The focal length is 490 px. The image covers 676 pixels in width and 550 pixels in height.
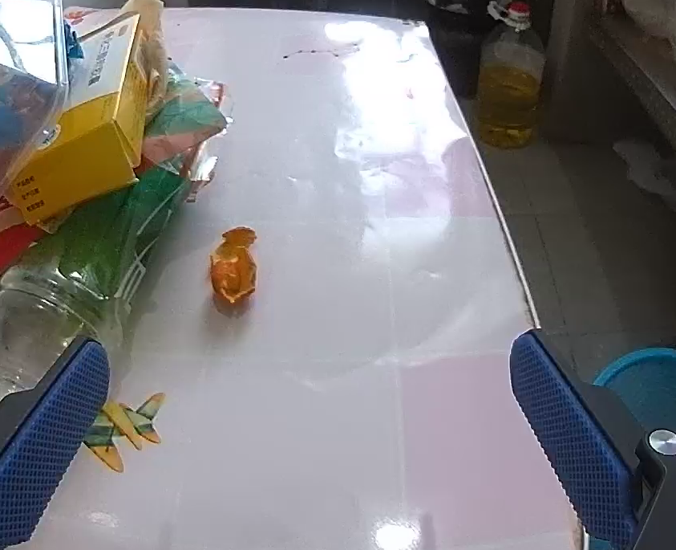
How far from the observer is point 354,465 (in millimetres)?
204

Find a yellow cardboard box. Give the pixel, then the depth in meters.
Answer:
[92,143], 0.192 meters

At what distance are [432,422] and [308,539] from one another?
0.248 ft

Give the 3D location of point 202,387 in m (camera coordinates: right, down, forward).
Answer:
(-0.065, 0.056, 0.231)

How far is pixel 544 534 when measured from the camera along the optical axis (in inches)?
6.93

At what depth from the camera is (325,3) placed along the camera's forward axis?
4.676ft

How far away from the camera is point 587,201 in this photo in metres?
0.96

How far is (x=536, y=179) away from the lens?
39.99 inches

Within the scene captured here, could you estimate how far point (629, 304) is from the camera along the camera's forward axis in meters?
0.79

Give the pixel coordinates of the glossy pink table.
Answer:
[341, 319]

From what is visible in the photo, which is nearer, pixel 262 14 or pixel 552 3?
pixel 262 14

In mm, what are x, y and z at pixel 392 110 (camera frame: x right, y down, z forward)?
(45, -132, 384)

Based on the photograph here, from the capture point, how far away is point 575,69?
3.053 feet

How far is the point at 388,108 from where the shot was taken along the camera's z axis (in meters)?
0.39

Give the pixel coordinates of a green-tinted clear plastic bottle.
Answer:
(84, 287)

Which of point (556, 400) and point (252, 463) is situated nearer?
point (556, 400)

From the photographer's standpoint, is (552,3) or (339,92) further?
(552,3)

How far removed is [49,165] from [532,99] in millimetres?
1056

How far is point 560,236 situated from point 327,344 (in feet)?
2.63

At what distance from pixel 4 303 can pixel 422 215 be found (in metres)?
0.24
